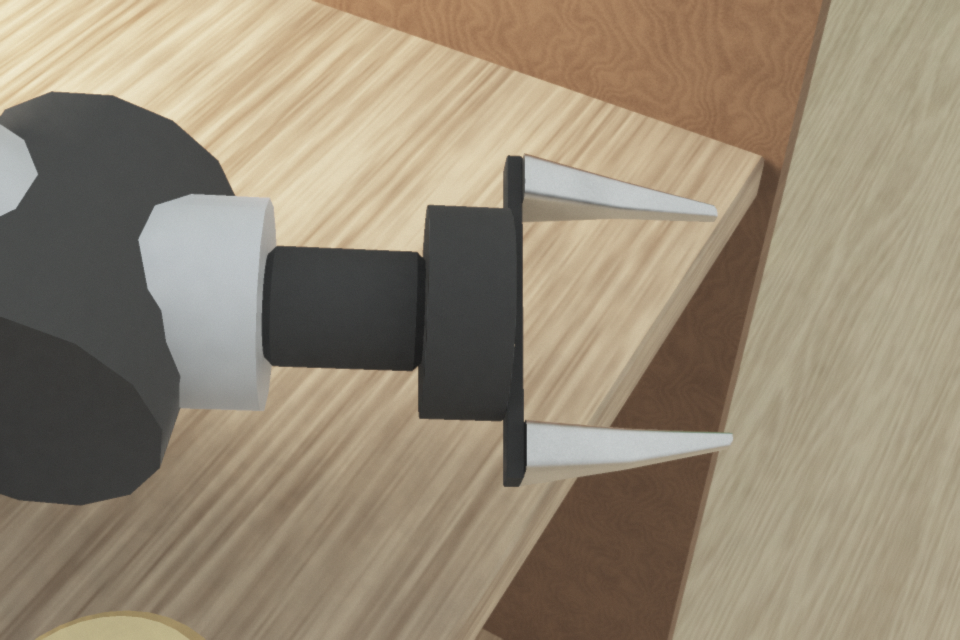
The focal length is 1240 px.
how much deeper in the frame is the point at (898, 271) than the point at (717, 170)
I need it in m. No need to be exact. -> 0.89m
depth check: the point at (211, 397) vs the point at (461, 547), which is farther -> the point at (461, 547)
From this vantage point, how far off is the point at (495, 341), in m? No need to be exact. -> 0.41m
